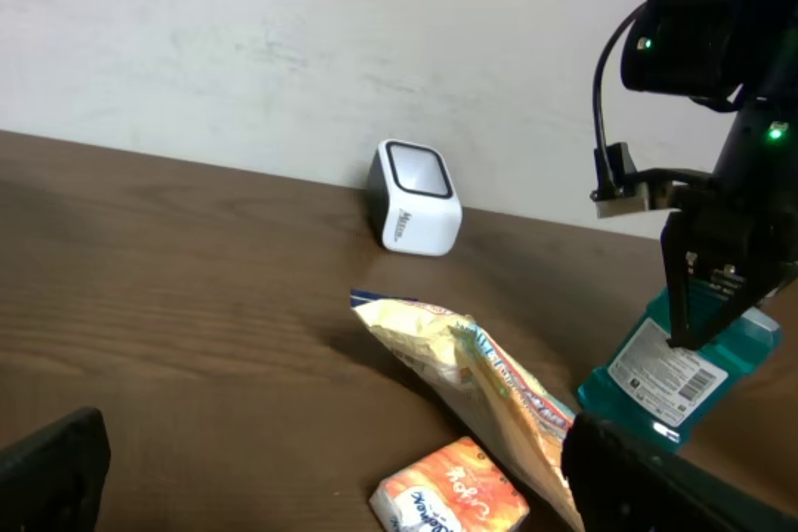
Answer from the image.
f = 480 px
forward gap from the gripper tips along the tool axis to the teal bottle - 193 mm
gripper tip distance to the packet seen at (492, 392) - 212 mm
the teal bottle lateral position vs fingertips - right by 230 mm
